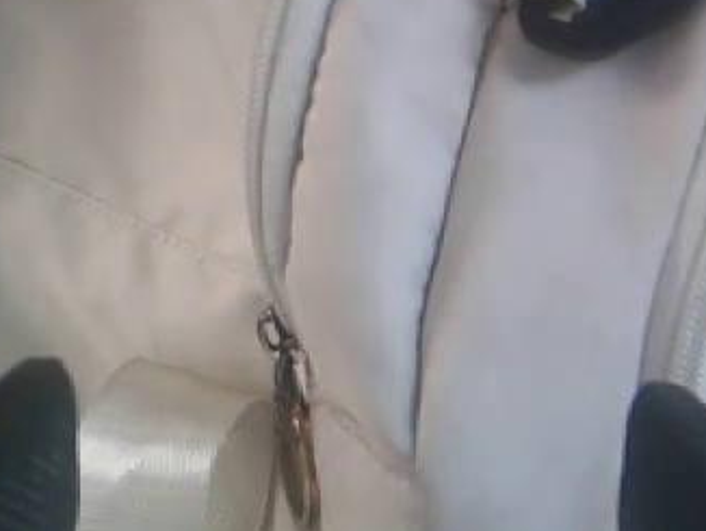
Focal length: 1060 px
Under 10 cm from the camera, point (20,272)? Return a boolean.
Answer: false
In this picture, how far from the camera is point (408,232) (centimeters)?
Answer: 16.2 cm from the camera.
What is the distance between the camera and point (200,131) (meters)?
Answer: Approximately 0.306 m.
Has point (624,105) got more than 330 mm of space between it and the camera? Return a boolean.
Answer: false
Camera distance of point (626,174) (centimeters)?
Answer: Its depth is about 16.0 cm.
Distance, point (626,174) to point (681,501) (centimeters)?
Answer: Looks like 7.0 cm.
